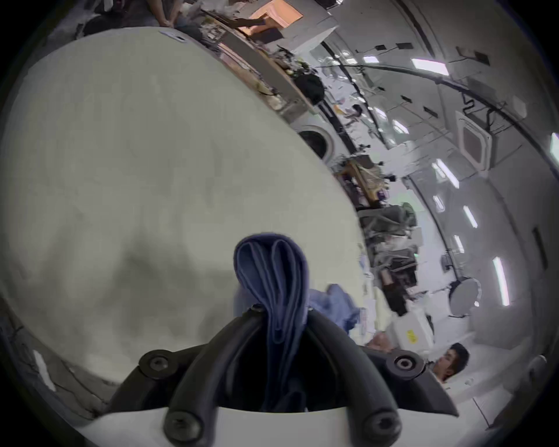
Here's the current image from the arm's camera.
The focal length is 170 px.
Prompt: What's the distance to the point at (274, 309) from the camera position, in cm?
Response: Its depth is about 8.3 centimeters.

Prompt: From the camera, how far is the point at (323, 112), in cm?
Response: 106.3 centimeters or so.

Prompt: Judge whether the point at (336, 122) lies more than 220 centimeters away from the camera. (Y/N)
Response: N

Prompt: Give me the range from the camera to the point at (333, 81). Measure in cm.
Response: Looks like 506.6 centimeters.

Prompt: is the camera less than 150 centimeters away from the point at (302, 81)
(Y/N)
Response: Y

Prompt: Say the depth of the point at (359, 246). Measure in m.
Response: Maybe 1.018 meters.

